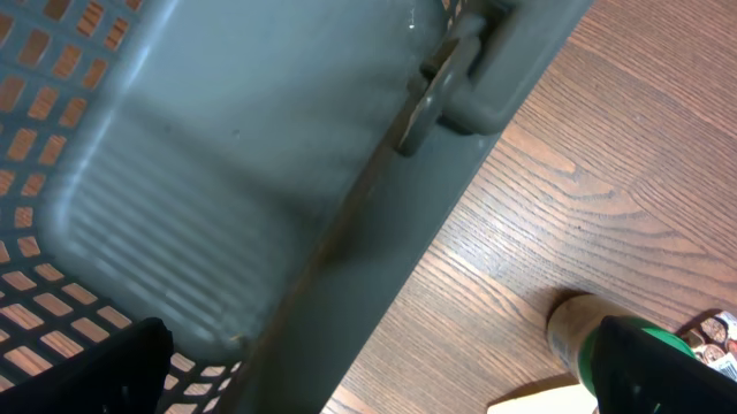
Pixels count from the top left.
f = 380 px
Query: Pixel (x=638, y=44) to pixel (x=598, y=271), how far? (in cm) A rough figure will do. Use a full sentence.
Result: In the real scene, pixel (x=638, y=44) and pixel (x=598, y=271) are separated by 20 centimeters, point to point.
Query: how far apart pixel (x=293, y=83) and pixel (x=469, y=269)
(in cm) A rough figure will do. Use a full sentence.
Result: The 3D distance between pixel (x=293, y=83) and pixel (x=469, y=269) comes to 22 centimeters.
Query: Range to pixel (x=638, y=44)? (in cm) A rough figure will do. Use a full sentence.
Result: The estimated depth of pixel (x=638, y=44) from the camera is 31 centimeters.
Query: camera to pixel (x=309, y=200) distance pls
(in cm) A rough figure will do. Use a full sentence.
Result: Judging by eye, pixel (x=309, y=200) is 31 centimeters from the camera.
